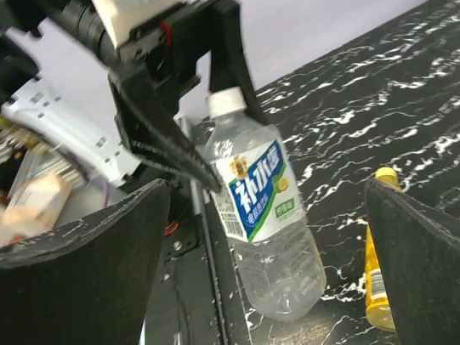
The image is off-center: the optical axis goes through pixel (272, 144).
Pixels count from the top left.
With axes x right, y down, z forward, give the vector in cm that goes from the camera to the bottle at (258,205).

(-1.1, 4.7, 25.8)

